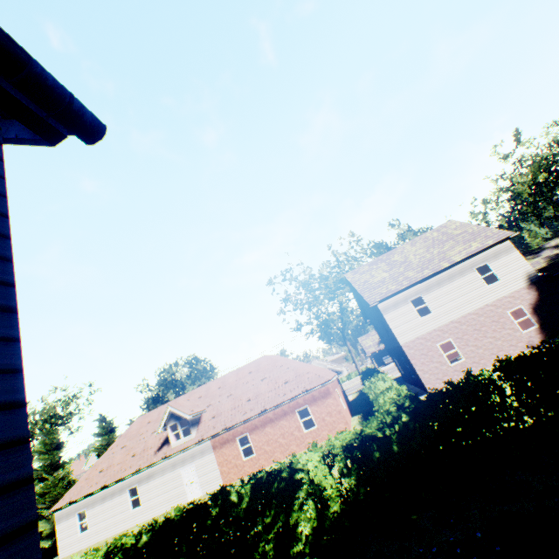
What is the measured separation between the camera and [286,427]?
20.4 m

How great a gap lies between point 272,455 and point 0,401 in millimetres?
22399

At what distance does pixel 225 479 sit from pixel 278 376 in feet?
26.6

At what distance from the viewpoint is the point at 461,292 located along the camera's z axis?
65.0ft

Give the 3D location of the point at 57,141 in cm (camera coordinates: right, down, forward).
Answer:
(-196, -122, 247)

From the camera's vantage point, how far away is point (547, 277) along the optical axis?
18.7 metres

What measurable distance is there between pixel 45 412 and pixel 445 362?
5643cm

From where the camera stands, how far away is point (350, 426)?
19797 millimetres

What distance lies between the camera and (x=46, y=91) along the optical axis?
2.14m

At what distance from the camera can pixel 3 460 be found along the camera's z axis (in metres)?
1.17

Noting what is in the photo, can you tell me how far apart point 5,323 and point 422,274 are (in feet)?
75.0

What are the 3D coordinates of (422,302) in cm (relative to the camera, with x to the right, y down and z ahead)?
(1507, 244, 2950)

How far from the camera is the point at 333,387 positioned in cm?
2153

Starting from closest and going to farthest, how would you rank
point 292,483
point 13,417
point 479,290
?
point 13,417 < point 292,483 < point 479,290

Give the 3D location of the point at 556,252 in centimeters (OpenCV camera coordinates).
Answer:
(2036, -196, 2052)

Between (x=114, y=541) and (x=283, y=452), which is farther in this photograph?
(x=283, y=452)

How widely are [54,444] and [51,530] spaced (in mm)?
6739

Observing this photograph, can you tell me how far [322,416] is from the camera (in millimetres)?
19938

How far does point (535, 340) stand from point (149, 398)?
1529 inches

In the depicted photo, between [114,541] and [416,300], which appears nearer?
[114,541]

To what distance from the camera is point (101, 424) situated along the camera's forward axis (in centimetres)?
3234

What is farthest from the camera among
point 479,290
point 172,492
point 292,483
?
point 172,492

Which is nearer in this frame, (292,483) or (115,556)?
(292,483)
